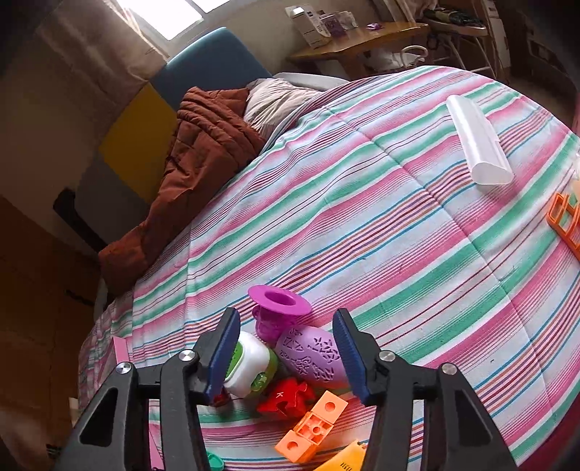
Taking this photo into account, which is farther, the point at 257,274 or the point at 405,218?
the point at 257,274

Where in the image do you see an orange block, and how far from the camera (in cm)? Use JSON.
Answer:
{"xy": [312, 426], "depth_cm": 11.6}

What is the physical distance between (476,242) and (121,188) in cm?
113.6

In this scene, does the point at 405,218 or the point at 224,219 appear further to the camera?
the point at 224,219

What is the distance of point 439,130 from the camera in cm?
20.1

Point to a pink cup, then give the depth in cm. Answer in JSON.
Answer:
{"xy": [277, 312], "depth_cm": 17.2}

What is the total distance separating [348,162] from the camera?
0.255 meters

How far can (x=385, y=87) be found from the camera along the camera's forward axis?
299 mm

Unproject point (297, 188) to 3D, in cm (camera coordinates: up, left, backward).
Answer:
(8.5, -1.6, -28.4)

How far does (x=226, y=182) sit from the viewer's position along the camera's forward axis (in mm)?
397

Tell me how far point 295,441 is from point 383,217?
0.207m

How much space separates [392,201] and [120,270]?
1.686 feet

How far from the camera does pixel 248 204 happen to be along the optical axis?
322 mm

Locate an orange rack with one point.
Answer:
[566,221]

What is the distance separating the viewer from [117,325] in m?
0.411

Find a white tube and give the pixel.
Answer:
[477, 143]

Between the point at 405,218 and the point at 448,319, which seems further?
the point at 405,218

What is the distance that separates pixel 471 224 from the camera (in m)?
0.147

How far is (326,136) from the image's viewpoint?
0.304m

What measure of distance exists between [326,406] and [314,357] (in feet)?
0.129

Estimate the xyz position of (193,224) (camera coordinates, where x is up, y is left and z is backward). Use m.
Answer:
(0.053, 0.171, -0.390)
